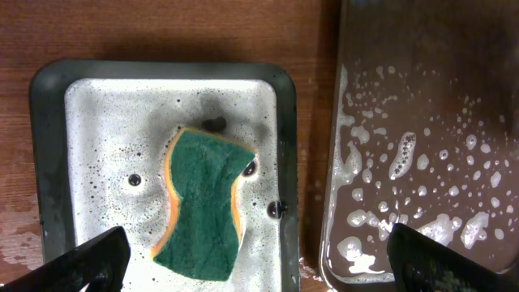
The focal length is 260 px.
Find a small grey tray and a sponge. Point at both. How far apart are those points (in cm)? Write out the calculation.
Small grey tray: at (112, 108), depth ≈ 21.6 cm
Sponge: at (195, 250), depth ≈ 20.7 cm
Gap across the image ≈ 13.4 cm
Depth gap = 21.6 - 20.7 = 0.9 cm
Straight-line distance = √(gap across the image² + depth gap²) = √(13.4² + 0.9²) = 13.4 cm
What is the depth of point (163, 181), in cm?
22.6
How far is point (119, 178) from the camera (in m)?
0.22
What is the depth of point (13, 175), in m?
0.21
